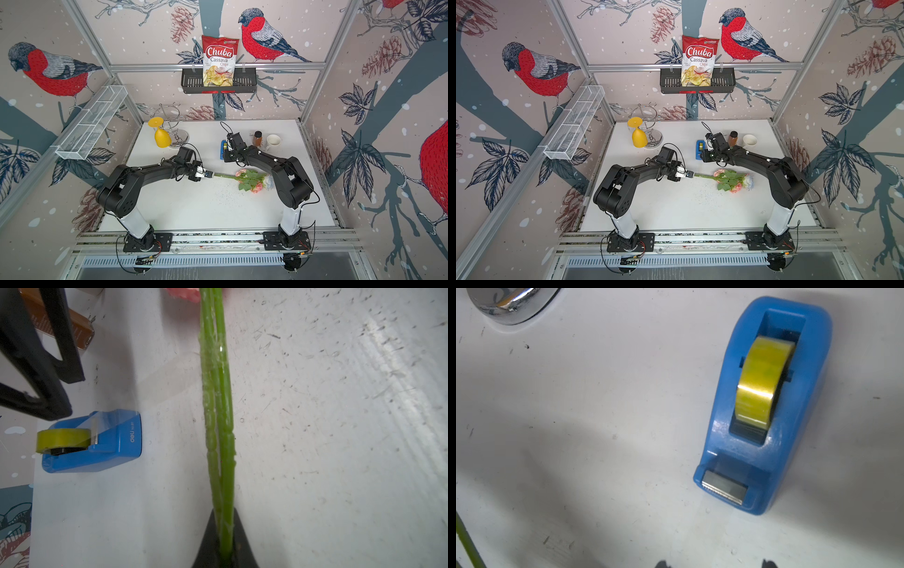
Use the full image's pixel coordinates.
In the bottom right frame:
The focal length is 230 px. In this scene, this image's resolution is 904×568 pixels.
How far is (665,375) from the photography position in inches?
8.10

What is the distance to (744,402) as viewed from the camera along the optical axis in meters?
0.117

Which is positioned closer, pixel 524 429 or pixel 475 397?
pixel 524 429

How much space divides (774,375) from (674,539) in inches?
5.19

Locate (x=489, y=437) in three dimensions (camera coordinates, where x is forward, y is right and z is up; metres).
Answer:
(0.284, -0.200, -0.011)

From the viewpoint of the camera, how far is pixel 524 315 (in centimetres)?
29.2

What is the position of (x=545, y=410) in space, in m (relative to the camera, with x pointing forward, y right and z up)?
(0.256, -0.130, 0.015)

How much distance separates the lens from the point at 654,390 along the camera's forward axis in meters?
0.207

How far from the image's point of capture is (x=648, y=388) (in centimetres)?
21.0

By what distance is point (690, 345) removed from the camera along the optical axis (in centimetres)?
20.1

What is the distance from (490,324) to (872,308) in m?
0.399

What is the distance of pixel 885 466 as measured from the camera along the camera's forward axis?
12.6 cm

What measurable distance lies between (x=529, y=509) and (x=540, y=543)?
3.3cm

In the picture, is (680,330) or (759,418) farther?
(680,330)

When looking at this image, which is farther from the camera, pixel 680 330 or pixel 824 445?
pixel 680 330

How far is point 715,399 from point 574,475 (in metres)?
0.153

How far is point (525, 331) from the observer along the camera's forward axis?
0.294 meters
